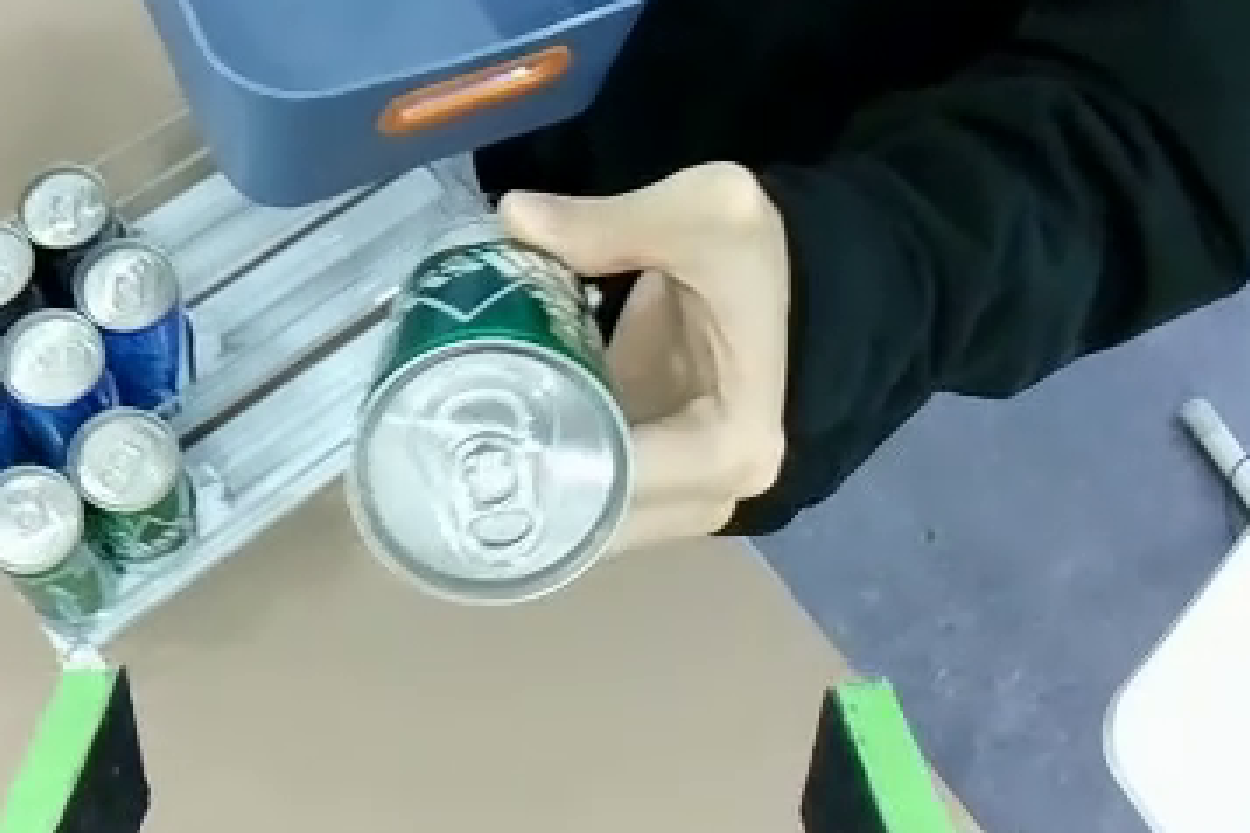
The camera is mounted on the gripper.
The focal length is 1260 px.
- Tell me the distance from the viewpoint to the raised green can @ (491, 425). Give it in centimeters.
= 21.7
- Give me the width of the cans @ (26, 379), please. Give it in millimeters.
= 52
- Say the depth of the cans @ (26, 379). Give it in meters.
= 0.589
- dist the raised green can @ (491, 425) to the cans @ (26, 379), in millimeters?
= 428
